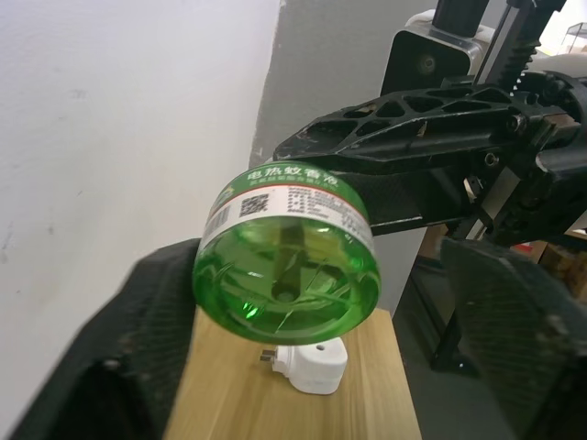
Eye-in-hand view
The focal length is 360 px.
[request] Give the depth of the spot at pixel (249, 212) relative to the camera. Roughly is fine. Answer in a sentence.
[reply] Along the camera's viewing axis, the spot at pixel (249, 212) is 8 cm out.
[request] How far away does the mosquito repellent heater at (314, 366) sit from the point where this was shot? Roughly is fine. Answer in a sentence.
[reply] The range from the camera to the mosquito repellent heater at (314, 366) is 35 cm.
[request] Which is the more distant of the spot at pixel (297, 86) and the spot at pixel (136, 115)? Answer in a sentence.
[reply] Of the pair the spot at pixel (297, 86) and the spot at pixel (136, 115), the one farther out is the spot at pixel (297, 86).
